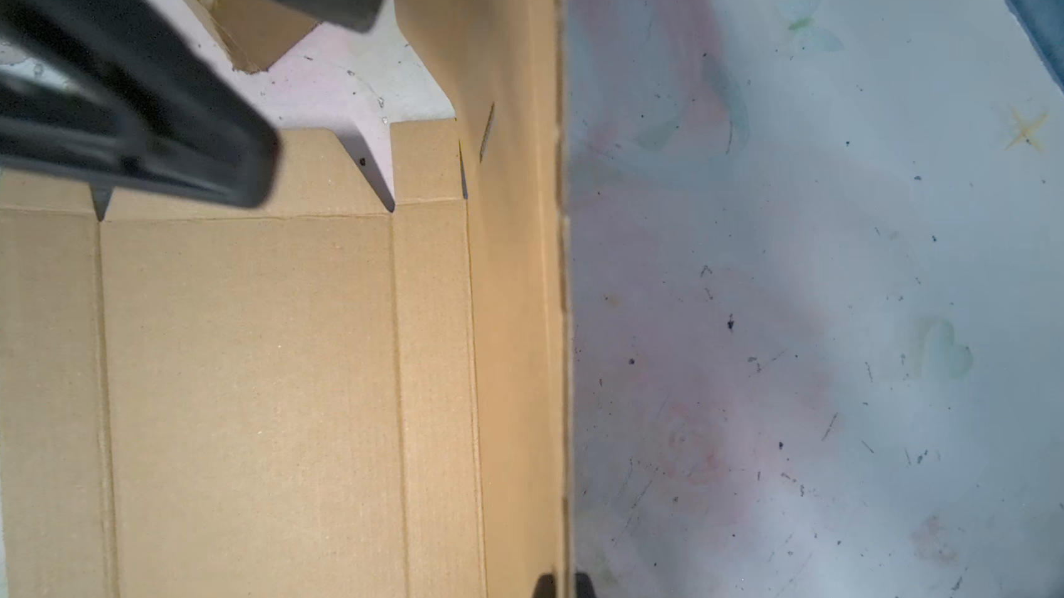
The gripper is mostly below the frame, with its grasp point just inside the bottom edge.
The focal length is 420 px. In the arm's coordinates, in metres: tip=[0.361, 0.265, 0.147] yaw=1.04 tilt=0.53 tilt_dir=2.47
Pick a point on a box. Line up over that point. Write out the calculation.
Box: pixel (282, 382)
Spot straight below the gripper: (533, 470)
Offset right in the picture ≈ -0.128 m
Offset up in the picture ≈ 0.043 m
Picture right, in the arm's axes = (cos(yaw), sin(yaw)) = (cos(1.04), sin(1.04)) = (0.506, 0.862)
Picture up, in the arm's axes = (-sin(yaw), cos(yaw)) = (-0.862, 0.506)
Move = offset right × picture right + offset up × picture up = -0.128 × (0.506, 0.862) + 0.043 × (-0.862, 0.506) = (-0.102, -0.089) m
New position = tip + move = (0.361, 0.265) + (-0.102, -0.089) = (0.259, 0.176) m
Distance to move = √((-0.102)² + (-0.089)²) = 0.135 m
Lined up already (within 0.02 m)? 0.135 ≥ 0.02, so no
